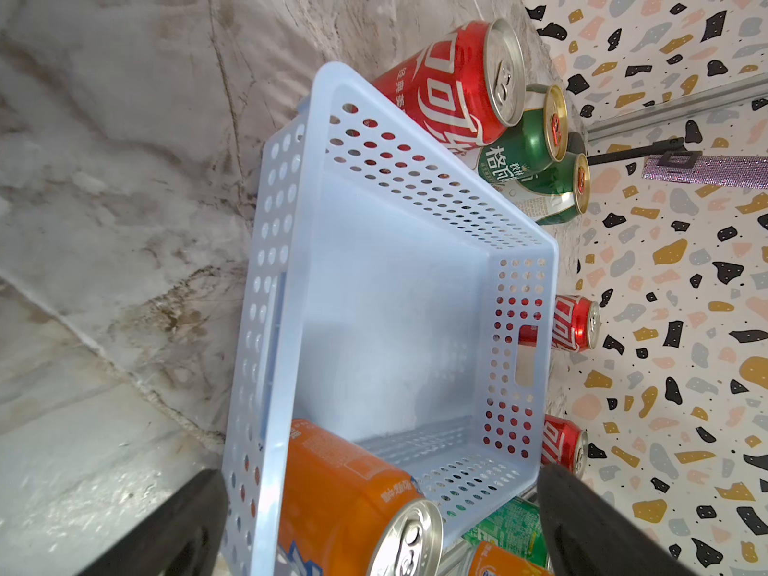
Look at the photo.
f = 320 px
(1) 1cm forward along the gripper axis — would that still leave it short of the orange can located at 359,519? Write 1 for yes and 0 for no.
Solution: 1
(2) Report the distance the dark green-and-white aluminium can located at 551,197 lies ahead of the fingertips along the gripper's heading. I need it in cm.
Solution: 25.1cm.
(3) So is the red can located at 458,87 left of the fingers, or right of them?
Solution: Right.
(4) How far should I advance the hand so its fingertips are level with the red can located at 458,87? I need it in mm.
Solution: 152mm.
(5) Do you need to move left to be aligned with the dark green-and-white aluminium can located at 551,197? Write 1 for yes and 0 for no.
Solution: 0
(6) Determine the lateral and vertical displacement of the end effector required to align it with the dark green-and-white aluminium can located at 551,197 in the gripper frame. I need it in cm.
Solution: 16.1cm right, 3.2cm up.
